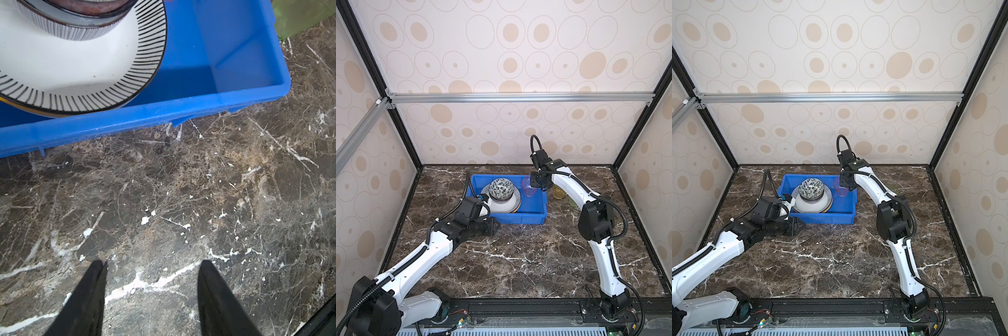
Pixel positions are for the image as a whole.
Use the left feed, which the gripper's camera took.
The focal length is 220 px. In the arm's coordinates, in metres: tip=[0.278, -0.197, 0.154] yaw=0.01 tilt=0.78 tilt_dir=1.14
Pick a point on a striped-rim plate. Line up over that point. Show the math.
Striped-rim plate: pixel (51, 67)
Going straight down, the gripper lands at: (94, 233)
Error right in the picture ≈ -0.053 m
Error up in the picture ≈ 0.146 m
Picture right, in the arm's axes = (cos(yaw), sin(yaw)) = (cos(0.01), sin(0.01)) = (1.000, 0.010)
Picture up, in the arm's axes = (-sin(yaw), cos(yaw)) = (-0.010, 1.000)
Move = error right · picture right + error up · picture up = -0.053 · (1.000, 0.010) + 0.146 · (-0.010, 1.000) = (-0.054, 0.145) m
New position = tip + move = (0.278, -0.197) + (-0.054, 0.145) = (0.224, -0.052) m
Length of the move = √((-0.054)² + 0.145²) = 0.155 m
Lined up already (within 0.02 m)? 0.155 ≥ 0.02, so no
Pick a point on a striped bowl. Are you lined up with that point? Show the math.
Striped bowl: pixel (62, 26)
Going straight down, the gripper lands at: (94, 233)
Error right in the picture ≈ -0.045 m
Error up in the picture ≈ 0.146 m
Picture right, in the arm's axes = (cos(yaw), sin(yaw)) = (cos(0.01), sin(0.01)) = (1.000, 0.010)
Picture up, in the arm's axes = (-sin(yaw), cos(yaw)) = (-0.010, 1.000)
Move = error right · picture right + error up · picture up = -0.045 · (1.000, 0.010) + 0.146 · (-0.010, 1.000) = (-0.046, 0.146) m
New position = tip + move = (0.278, -0.197) + (-0.046, 0.146) = (0.232, -0.051) m
Length of the move = √((-0.046)² + 0.146²) = 0.153 m
Lined up (within 0.02 m)? 0.153 ≥ 0.02, so no
